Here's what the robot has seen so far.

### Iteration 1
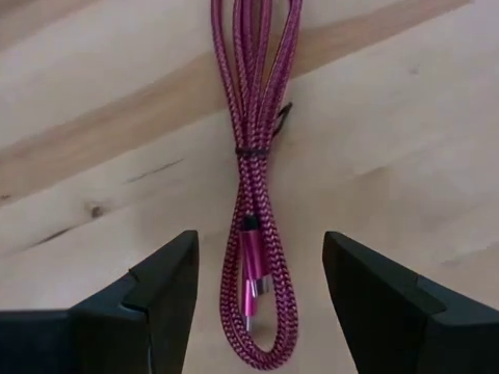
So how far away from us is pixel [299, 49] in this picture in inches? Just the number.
5
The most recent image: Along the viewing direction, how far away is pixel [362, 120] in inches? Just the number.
5
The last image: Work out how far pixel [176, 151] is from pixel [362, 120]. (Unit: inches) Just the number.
3

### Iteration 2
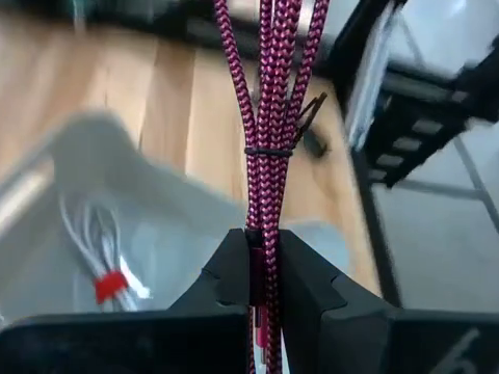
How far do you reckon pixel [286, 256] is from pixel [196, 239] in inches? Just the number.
8
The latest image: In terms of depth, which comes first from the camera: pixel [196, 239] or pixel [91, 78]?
pixel [196, 239]
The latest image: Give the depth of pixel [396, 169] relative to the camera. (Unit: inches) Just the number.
24
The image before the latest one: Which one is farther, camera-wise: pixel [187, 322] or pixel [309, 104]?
pixel [309, 104]
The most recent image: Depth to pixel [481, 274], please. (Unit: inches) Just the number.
59
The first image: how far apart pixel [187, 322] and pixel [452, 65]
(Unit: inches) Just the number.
5
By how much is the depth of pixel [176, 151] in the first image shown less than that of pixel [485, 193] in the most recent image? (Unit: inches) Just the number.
67
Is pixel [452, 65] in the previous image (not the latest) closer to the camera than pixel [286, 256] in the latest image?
no
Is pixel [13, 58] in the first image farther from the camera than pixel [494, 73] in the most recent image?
no
